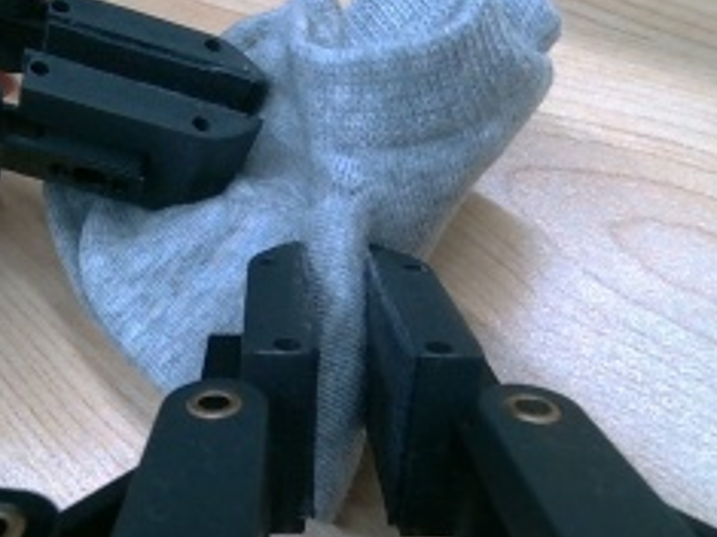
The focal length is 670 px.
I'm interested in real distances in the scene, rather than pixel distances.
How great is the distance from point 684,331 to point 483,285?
0.103 ft

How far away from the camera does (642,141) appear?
0.130 meters

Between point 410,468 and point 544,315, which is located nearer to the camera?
point 410,468

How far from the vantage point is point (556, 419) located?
0.224 ft

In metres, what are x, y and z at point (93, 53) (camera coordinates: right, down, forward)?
(-0.046, -0.038, 0.111)

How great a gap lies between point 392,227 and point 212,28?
10.6 cm

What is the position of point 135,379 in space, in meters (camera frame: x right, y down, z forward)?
(-0.042, 0.021, 0.121)

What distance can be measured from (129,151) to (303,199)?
2.9 cm

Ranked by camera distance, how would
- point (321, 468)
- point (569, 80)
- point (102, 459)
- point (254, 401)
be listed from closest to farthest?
point (254, 401), point (321, 468), point (102, 459), point (569, 80)

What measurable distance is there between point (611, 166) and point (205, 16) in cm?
11.1

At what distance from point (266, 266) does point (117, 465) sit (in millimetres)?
52

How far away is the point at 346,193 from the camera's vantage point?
9.1 centimetres

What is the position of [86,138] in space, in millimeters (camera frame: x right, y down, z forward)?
(-44, -21, 104)

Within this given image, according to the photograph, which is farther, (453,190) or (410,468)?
(453,190)

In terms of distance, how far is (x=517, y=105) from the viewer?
0.095 meters

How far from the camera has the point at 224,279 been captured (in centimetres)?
9.6

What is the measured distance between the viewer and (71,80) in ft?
0.329

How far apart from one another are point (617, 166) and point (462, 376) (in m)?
0.074

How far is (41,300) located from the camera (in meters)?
0.135

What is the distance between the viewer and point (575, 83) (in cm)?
14.1

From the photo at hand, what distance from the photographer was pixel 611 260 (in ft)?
0.389

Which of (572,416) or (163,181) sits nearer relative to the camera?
(572,416)

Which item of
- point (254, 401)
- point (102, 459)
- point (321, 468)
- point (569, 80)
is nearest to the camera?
point (254, 401)
